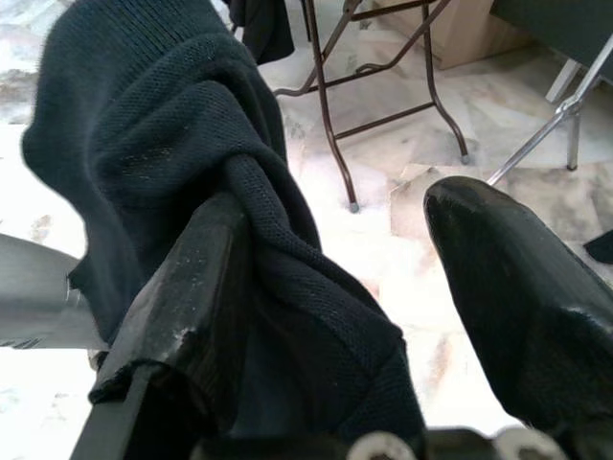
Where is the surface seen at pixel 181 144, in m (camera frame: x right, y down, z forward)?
(-0.028, -0.017, 0.086)

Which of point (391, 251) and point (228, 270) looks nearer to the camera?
point (228, 270)

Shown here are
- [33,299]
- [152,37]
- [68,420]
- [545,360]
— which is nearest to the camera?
[545,360]

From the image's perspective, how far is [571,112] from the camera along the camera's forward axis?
2.541 feet

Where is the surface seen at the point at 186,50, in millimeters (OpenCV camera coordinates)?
(-26, -37, 83)

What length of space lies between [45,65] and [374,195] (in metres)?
0.98

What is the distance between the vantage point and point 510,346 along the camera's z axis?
0.07 meters

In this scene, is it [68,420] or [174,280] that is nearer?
[174,280]

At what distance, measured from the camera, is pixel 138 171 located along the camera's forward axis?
0.09m

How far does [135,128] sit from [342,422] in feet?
0.25

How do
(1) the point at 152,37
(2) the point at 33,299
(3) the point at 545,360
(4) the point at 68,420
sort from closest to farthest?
(3) the point at 545,360 → (1) the point at 152,37 → (2) the point at 33,299 → (4) the point at 68,420

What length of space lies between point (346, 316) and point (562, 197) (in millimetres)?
1160

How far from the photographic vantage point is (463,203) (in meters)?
0.08

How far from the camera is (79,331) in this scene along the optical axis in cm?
31.9

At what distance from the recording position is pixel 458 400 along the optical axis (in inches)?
32.12

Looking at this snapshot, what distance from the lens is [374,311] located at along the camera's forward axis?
8.2 centimetres

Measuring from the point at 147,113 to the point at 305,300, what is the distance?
5.2cm

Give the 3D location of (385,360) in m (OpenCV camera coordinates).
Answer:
(0.015, 0.026, 0.075)

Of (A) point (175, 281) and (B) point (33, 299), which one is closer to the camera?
(A) point (175, 281)

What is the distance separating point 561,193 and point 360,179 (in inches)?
20.97

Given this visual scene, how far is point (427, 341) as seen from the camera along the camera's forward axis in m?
0.87

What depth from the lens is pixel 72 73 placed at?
3.69 inches
